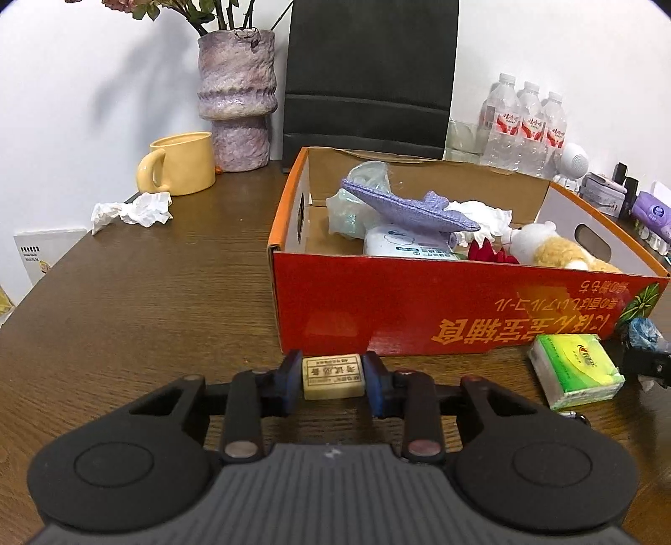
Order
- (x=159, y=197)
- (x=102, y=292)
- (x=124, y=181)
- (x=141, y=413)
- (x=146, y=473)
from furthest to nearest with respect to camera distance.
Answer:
(x=124, y=181) > (x=159, y=197) > (x=102, y=292) > (x=141, y=413) > (x=146, y=473)

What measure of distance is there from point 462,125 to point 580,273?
1.592 feet

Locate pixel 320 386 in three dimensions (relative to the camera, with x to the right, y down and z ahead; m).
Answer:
(-0.007, 0.048, 0.138)

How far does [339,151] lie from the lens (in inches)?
12.68

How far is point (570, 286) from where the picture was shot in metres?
0.15

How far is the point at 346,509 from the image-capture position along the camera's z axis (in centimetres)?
4.3

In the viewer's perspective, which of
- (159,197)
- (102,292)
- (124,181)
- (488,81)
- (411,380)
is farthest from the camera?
(124,181)

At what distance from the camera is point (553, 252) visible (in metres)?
0.20

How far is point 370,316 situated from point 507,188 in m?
0.30

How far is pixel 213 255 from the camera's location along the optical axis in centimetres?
26.8

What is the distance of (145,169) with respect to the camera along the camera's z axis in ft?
1.06

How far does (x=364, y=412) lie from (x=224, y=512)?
12.0cm

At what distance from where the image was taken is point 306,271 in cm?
14.1

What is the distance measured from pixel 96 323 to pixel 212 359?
4.30 inches

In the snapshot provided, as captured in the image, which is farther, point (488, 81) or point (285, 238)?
point (488, 81)

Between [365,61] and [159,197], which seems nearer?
[159,197]

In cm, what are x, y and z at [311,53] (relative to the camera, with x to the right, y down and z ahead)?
(-3.4, -33.6, 37.2)

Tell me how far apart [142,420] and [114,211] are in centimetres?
35.1

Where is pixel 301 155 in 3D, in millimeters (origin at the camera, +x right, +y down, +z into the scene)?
(-32, -119, 280)

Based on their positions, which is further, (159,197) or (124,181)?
(124,181)

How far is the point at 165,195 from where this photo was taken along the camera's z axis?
1.144 ft

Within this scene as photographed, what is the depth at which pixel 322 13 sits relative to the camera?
336 mm

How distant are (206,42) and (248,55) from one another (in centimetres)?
7.6
